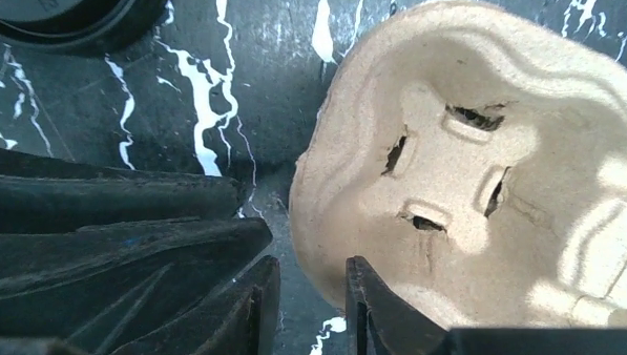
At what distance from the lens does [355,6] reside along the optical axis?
0.196m

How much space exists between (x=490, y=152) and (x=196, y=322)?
134 millimetres

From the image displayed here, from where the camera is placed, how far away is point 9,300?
0.100m

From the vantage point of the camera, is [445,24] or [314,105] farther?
[314,105]

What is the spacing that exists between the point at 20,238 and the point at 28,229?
0.090 feet

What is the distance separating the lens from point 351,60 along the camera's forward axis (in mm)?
135

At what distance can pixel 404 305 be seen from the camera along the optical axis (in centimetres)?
9.7

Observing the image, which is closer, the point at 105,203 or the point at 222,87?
the point at 105,203

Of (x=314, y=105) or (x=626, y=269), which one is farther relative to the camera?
(x=314, y=105)

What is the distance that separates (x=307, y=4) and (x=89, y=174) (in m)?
0.114

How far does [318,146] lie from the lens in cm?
14.0

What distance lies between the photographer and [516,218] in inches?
6.62

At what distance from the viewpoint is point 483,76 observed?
141 millimetres

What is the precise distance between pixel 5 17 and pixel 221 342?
0.150 m

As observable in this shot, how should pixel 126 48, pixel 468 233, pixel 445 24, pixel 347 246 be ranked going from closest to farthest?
pixel 445 24, pixel 347 246, pixel 468 233, pixel 126 48

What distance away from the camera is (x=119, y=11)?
0.176 metres

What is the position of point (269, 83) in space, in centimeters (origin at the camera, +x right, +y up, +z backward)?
(-1.9, 4.1, -20.5)

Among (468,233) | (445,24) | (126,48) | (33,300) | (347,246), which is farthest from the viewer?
(126,48)

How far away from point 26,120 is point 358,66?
0.166 m

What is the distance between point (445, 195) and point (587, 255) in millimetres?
56

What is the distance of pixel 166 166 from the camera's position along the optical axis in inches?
8.52

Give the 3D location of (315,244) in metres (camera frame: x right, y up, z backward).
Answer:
(0.001, -0.022, -0.146)

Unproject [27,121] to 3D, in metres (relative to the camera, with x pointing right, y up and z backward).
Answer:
(-0.131, 0.025, -0.215)
